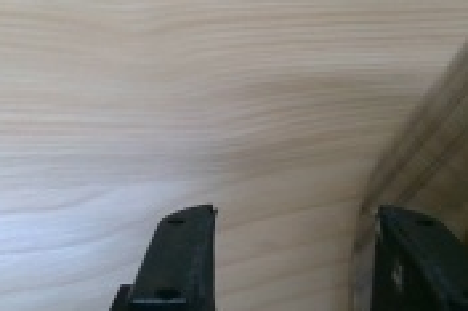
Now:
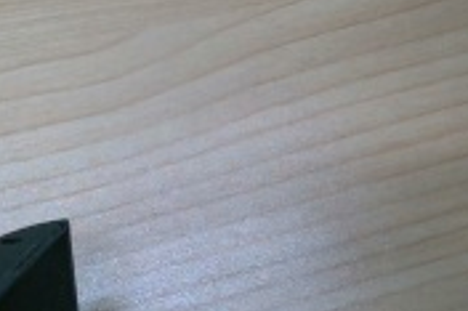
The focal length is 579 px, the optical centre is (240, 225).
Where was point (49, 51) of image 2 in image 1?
[13, 202]
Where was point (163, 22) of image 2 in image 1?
[131, 184]
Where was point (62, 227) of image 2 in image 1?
on the gripper
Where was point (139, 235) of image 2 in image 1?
out of view
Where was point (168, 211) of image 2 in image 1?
out of view
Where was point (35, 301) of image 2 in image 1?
on the gripper
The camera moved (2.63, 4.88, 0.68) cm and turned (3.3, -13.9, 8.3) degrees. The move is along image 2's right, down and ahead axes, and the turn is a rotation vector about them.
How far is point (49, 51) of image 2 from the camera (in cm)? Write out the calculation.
Match in image 1: (13, 202)
Lens distortion: small
Corrected for the turn = (13, 202) rotated by (-3.3, 13.9, -8.3) degrees = (165, 257)
Shift in y = 257 - 51 = 206 px
Pixels from centre = 257 - 225 = 32 px
Depth = (focal length * move down - pixels from centre * move ahead) / shift = (579 * 4.88 - 32 * 0.68) / 206 = (2825.52 - 21.76) / 206 = 2803.76 / 206 = 13.6 cm
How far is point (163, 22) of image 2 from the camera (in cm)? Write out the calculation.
Match in image 1: (131, 184)
Lens distortion: small
Corrected for the turn = (131, 184) rotated by (-3.3, 13.9, -8.3) degrees = (270, 224)
Shift in y = 224 - 22 = 202 px
Pixels from centre = 224 - 225 = -1 px
Depth = (focal length * move down - pixels from centre * move ahead) / shift = (579 * 4.88 - (-1) * 0.68) / 202 = (2825.52 - (-0.68)) / 202 = 2826.2 / 202 = 14.0 cm
